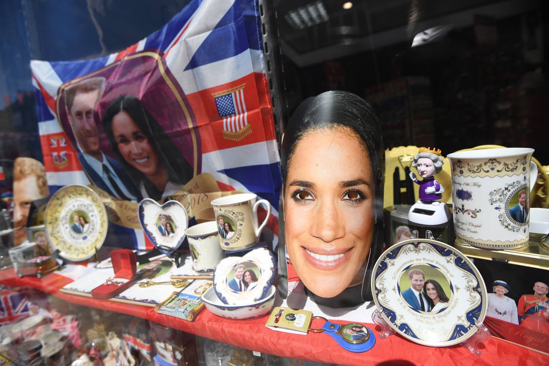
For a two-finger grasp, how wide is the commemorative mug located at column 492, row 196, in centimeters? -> 10.8
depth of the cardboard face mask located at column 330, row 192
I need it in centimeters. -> 40.3
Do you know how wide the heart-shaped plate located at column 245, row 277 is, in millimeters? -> 98
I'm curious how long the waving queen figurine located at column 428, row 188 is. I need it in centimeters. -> 9.0
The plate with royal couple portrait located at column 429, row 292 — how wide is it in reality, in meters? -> 0.131
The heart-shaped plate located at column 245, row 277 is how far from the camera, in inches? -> 18.5
